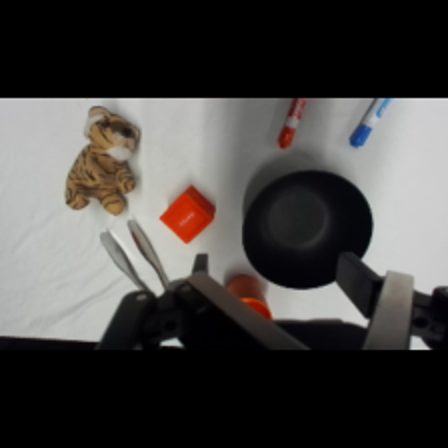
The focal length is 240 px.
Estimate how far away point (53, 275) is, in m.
0.446
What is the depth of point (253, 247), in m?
0.371
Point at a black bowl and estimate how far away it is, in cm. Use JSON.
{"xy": [309, 225], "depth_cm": 39.2}
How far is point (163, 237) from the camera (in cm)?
41.2
